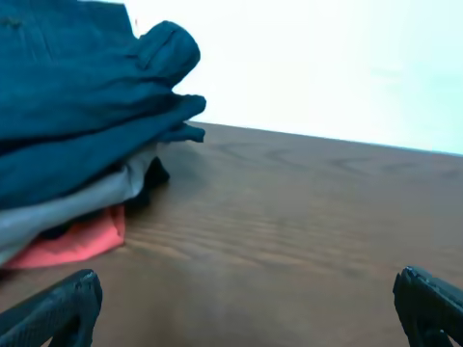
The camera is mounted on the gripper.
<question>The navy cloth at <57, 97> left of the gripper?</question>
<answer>yep</answer>
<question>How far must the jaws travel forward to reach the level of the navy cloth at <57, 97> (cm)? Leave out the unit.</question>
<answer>13.7</answer>
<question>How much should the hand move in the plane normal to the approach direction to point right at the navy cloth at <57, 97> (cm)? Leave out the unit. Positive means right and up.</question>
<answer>(-12.8, 2.7)</answer>
